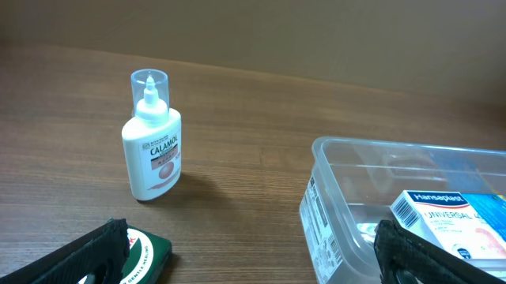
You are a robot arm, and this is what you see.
closer: the container seen at (364, 170) or the white Calamol bottle = white Calamol bottle
the white Calamol bottle width (real) (centimetres) = 5.7
the white Calamol bottle seen at (152, 130) distance from the container seen at (364, 170) (centimetres) = 22.9
